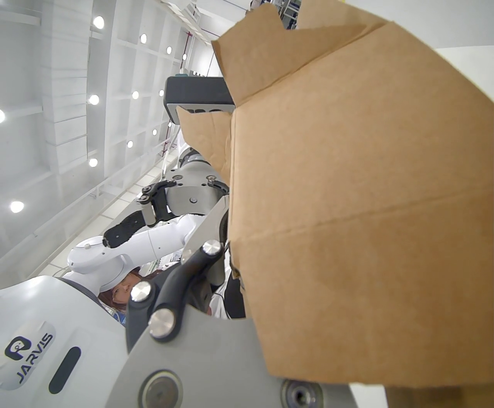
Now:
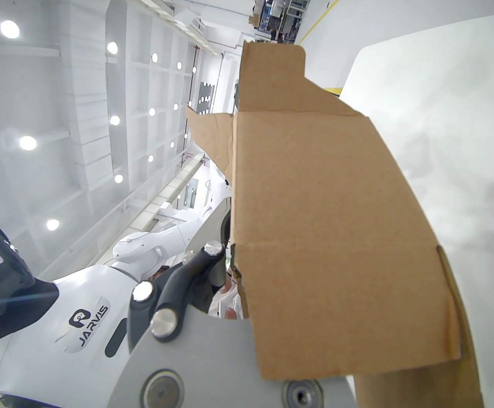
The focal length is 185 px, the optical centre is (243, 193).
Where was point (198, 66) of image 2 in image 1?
[189, 54]
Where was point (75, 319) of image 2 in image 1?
[12, 349]
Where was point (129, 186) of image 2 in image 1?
[104, 171]
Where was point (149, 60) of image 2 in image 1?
[137, 40]
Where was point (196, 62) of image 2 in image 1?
[187, 49]
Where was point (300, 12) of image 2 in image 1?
[297, 14]
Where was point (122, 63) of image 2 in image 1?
[108, 40]
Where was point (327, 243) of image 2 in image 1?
moved
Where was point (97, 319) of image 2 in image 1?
[39, 350]
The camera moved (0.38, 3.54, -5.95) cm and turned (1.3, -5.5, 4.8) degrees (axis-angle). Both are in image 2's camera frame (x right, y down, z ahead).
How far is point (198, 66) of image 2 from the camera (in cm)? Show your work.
Match in image 1: (189, 54)
Lens distortion: small
Without the rotation = (189, 54) rotated by (-1.3, 5.5, -4.8) degrees = (198, 68)
Disparity in y = 68 - 66 = 2 px, too small to triangulate
Depth ≈ 652.3 cm
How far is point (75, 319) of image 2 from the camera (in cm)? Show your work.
Match in image 1: (12, 349)
Lens distortion: too large to triangulate
Depth ≈ 29.9 cm
